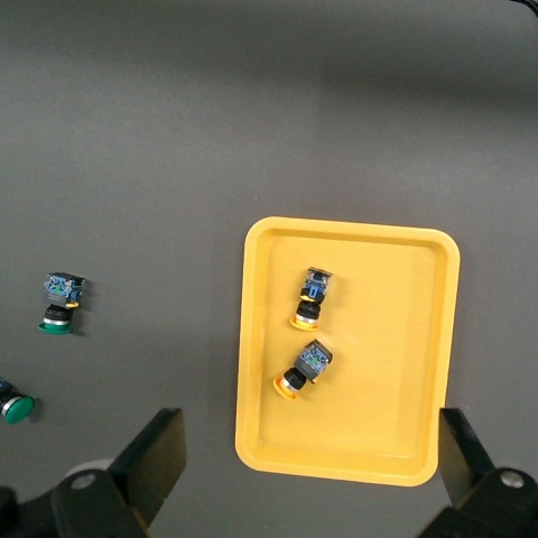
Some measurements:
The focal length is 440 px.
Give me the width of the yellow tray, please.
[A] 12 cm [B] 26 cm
B
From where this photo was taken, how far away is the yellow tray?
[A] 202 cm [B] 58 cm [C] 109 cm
B
